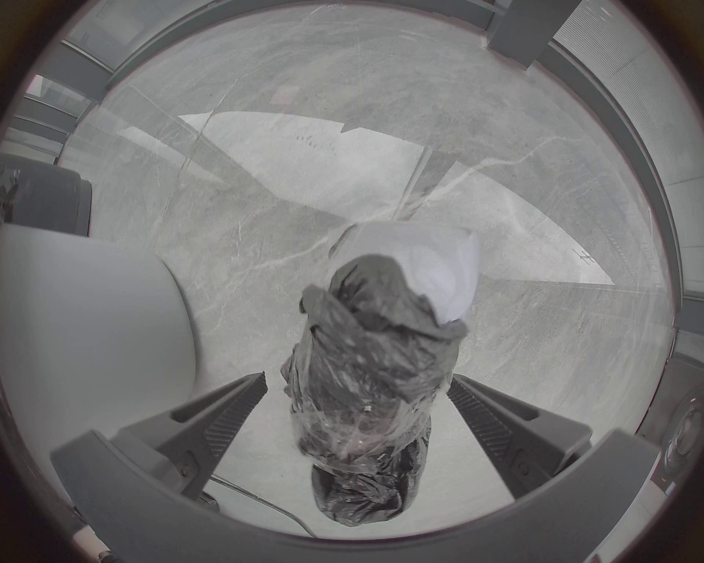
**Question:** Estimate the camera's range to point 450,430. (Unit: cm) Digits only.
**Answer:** 13.4

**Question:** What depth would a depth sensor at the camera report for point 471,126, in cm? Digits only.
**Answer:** 12.0

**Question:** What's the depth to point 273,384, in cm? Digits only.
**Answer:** 14.1

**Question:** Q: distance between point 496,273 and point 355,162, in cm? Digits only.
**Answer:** 13.8

